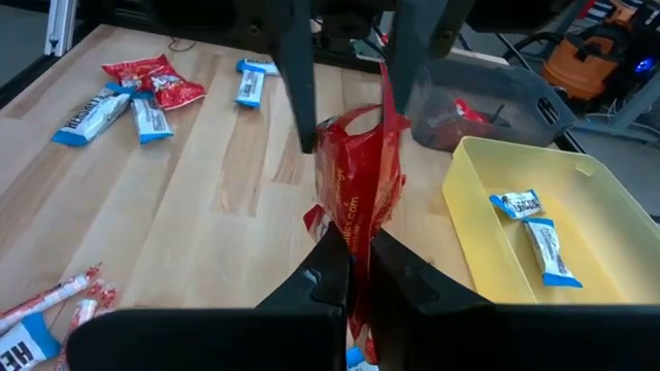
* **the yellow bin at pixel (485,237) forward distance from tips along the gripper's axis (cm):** 17
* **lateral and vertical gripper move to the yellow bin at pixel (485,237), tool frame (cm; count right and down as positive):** [+13, +10]
